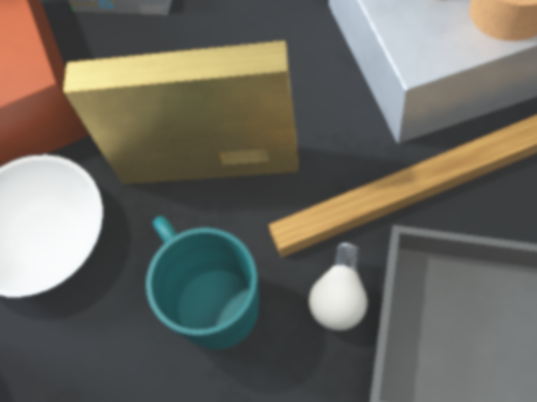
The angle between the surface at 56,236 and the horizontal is 0°.
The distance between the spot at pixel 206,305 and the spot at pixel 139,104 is 15.1 cm.
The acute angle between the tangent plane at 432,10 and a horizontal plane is 0°.
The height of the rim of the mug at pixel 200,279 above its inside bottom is 6.0 cm.
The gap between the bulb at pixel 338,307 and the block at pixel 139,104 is 7.6 cm.
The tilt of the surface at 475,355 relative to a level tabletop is 0°.
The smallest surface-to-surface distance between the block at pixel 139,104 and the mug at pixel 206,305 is 5.1 cm.
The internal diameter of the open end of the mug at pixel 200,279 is 6.5 cm.
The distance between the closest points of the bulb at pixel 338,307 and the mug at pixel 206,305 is 3.5 cm.
